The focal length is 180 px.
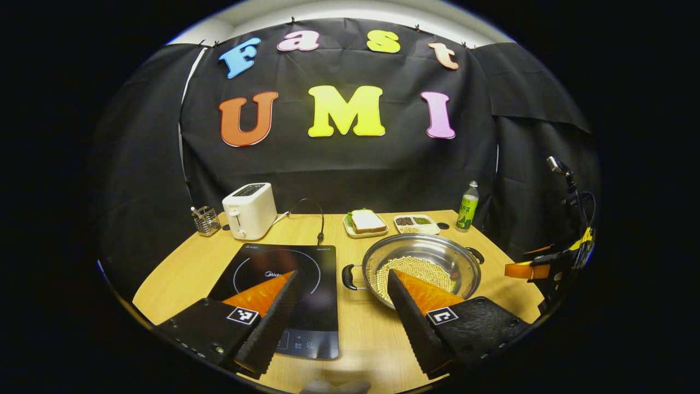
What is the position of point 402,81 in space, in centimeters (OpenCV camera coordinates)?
(26.4, -67.1, 65.5)

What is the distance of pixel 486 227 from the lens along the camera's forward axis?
0.82m

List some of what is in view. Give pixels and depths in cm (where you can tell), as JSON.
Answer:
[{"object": "black induction cooktop", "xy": [312, 306], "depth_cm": 24.0}, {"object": "steel pot", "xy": [421, 265]}, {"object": "wire holder", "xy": [206, 220]}, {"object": "green bottle", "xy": [467, 208], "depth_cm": 48.0}, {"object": "black cable", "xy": [320, 237]}, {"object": "white toaster", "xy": [250, 210], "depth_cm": 46.8}]

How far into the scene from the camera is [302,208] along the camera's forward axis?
775 mm

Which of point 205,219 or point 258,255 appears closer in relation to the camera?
point 258,255

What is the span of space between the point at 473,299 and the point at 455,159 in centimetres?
88.8

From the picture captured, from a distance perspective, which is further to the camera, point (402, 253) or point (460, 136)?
point (460, 136)

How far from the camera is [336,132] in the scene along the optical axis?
0.71 m

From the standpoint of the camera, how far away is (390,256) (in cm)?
38.1

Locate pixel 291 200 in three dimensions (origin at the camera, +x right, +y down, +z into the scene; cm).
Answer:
(-26.7, 0.3, 76.3)

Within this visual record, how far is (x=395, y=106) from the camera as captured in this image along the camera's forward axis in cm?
69.5

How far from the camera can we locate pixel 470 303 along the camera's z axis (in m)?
0.07

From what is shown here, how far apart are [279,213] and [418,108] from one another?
88.2 cm

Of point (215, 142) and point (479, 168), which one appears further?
point (479, 168)

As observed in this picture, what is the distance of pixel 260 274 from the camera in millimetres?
302

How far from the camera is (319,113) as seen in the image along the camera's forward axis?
68.0 cm

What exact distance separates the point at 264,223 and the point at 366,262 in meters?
0.40

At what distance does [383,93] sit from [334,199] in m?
0.62
